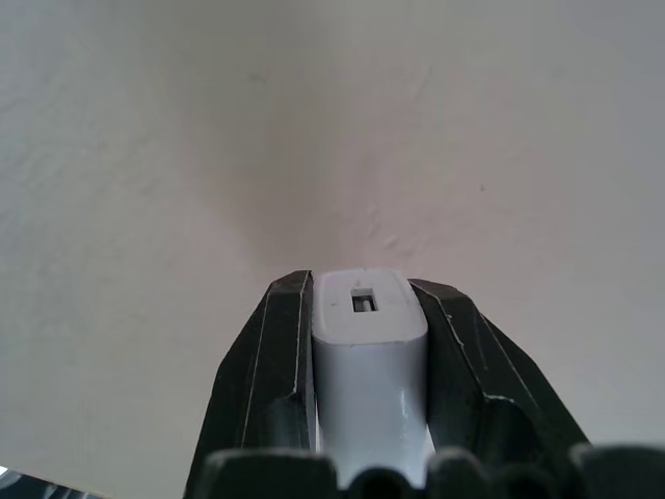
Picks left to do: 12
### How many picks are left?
There are 12 picks left to do.

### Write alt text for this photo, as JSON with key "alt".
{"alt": "A white plastic object with a small rectangular opening, held between black gripper jaws above a pale surface"}

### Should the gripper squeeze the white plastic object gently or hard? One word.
Gently

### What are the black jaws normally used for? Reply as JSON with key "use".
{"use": "gripping and holding objects"}

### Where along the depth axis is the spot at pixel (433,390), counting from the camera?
7.6 cm

